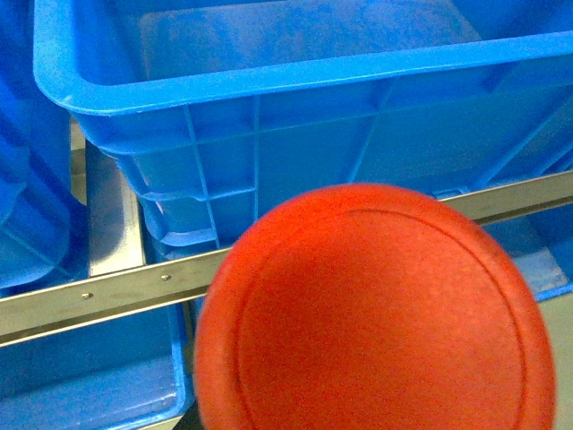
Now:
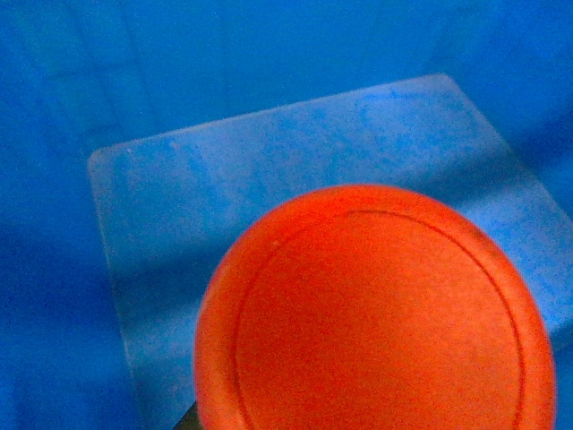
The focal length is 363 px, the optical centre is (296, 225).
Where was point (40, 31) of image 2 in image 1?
out of view
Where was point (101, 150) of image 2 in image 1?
[151, 14]
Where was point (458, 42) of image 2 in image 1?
out of view
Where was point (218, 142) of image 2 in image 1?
[240, 18]
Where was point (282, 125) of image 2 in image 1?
[292, 12]
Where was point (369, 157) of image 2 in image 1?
[361, 40]
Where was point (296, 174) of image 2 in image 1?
[299, 45]
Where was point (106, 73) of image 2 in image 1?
out of view
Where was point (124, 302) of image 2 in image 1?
hidden
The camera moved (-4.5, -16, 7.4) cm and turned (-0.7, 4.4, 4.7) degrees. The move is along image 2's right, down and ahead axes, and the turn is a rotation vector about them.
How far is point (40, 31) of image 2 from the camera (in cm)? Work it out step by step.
In image 1: out of view, so can't triangulate
Depth ≈ 21.4 cm
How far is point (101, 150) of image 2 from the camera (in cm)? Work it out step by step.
In image 1: (151, 14)
Lens distortion: small
With the camera's turn undone = (151, 14) rotated by (0.7, -4.4, -4.7) degrees = (98, 14)
Shift in y = 14 − 150 = -136 px
Pixels from centre = 14 − 225 = -211 px
Depth = (focal length × move down − pixels from centre × move ahead) / shift = (363 × (-16) − (-211) × 7.4) / (-136) = (-5808 − (-1561.4)) / (-136) = -4246.6 / (-136) = 31.2 cm
